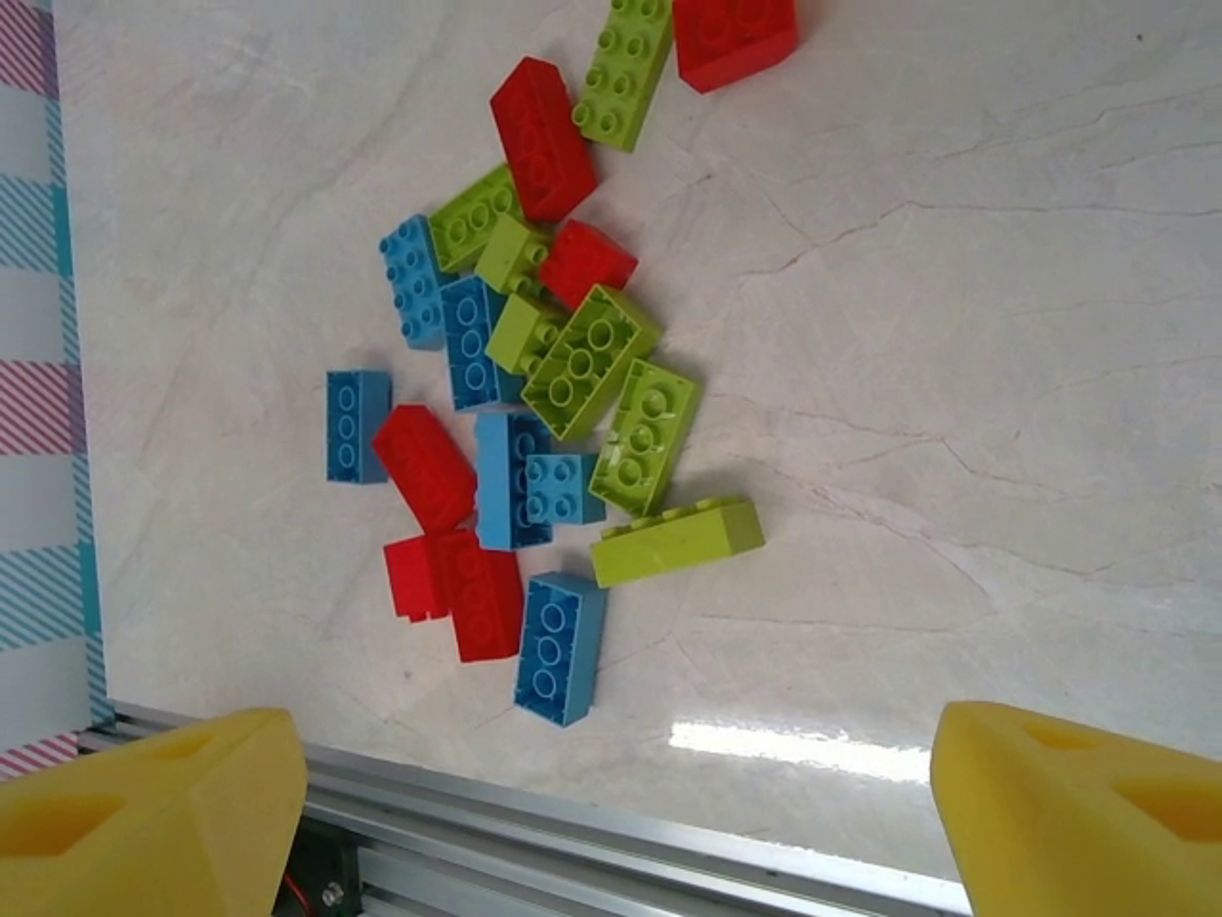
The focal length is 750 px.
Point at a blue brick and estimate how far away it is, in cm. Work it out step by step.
Location: (558, 652)
Edge pixels: (551, 720), (568, 574)
Span in pixels = sqrt((568 - 551)^2 + (720 - 574)^2) = 147 px
Real span: about 6.8 cm
Depth = focal length * real span / span in pixels = 750 * 6.8 / 147 = 34.7 cm
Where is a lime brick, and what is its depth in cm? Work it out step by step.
Location: (678, 541)
Edge pixels: (593, 559), (759, 517)
Span in pixels = sqrt((759 - 593)^2 + (559 - 517)^2) = 171 px
Real span: about 7.1 cm
Depth = focal length * real span / span in pixels = 750 * 7.1 / 171 = 31.1 cm
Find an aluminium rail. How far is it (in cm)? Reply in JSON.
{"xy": [575, 831], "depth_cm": 37.4}
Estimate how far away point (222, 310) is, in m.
0.532
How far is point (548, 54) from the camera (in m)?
0.358
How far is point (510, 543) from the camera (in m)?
0.344
